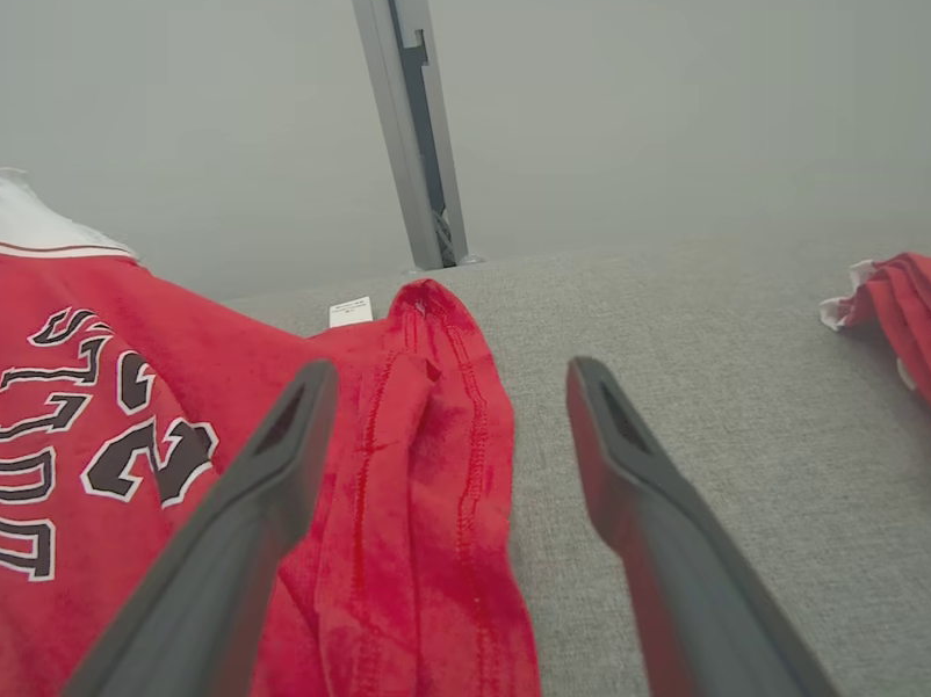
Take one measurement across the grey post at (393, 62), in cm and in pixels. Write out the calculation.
Real size ~ 7.4 cm
Endpoints: (368, 68), (437, 53)
Apparent size = sqrt((437 - 368)**2 + (68 - 53)**2) = 71 px
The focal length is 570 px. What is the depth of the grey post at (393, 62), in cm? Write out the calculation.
Distance from the camera = focal length * real size / apparent size = 570 * 7.4 / 71 = 59.4 cm
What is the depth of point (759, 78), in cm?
59.6
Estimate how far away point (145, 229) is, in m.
0.683
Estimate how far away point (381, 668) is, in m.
0.151
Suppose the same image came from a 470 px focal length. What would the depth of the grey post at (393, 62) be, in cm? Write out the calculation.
Distance from the camera = focal length * real size / apparent size = 470 * 7.4 / 71 = 49.0 cm
